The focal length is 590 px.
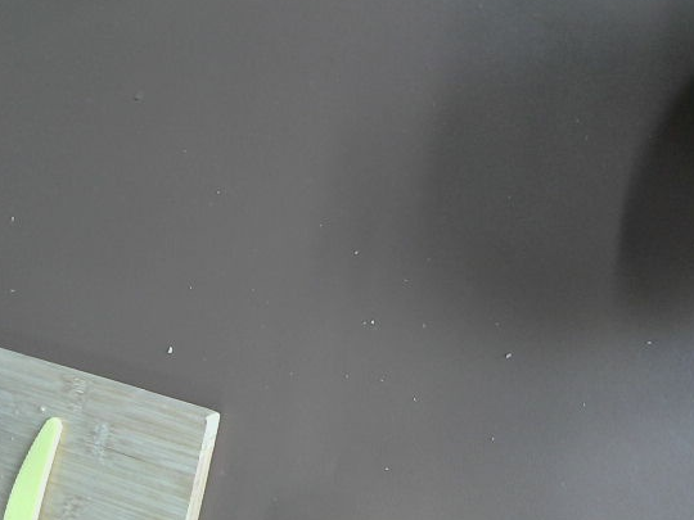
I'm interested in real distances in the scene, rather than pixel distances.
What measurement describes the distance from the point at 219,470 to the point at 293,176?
0.569 ft

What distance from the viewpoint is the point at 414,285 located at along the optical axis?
324mm

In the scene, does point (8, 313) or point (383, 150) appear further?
point (8, 313)

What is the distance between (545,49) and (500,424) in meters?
0.20

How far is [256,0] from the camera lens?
360 mm

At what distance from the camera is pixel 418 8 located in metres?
0.34

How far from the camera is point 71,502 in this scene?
33.7 centimetres

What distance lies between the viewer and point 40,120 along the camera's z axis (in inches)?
15.22

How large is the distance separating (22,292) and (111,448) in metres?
0.12

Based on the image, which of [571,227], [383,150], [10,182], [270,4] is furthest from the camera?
[10,182]

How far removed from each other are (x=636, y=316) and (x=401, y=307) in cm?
11.8

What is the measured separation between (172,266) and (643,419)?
26.8 cm

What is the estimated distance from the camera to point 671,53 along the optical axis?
30.5cm

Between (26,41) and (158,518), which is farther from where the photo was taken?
(26,41)

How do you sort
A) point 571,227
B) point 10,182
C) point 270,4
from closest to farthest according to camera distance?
point 571,227 < point 270,4 < point 10,182

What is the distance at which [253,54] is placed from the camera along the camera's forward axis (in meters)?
0.36

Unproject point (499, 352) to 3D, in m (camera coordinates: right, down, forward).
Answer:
(0.079, 0.048, 0.311)

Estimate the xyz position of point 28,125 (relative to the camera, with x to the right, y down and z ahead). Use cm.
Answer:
(-20.9, -8.9, 38.8)

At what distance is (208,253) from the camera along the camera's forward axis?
0.35 meters

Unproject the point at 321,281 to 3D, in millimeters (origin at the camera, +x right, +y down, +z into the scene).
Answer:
(-14, 12, 335)

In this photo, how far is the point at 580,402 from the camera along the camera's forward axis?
0.985 feet

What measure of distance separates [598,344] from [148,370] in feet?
0.82
